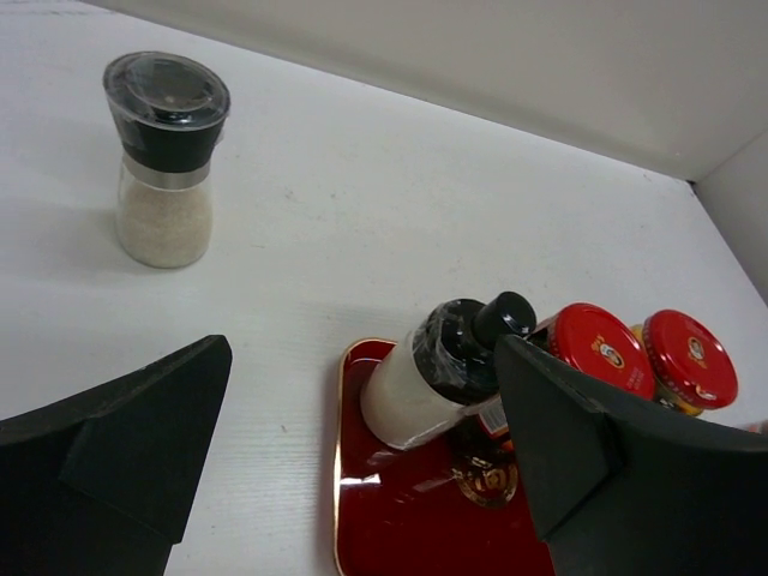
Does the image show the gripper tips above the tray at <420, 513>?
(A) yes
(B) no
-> (A) yes
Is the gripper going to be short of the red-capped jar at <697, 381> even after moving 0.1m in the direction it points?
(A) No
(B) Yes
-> (A) No
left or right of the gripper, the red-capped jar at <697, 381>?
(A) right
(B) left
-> (A) right
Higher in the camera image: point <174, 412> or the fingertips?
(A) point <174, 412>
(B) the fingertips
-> (B) the fingertips
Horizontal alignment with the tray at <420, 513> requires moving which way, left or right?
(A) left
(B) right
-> (B) right
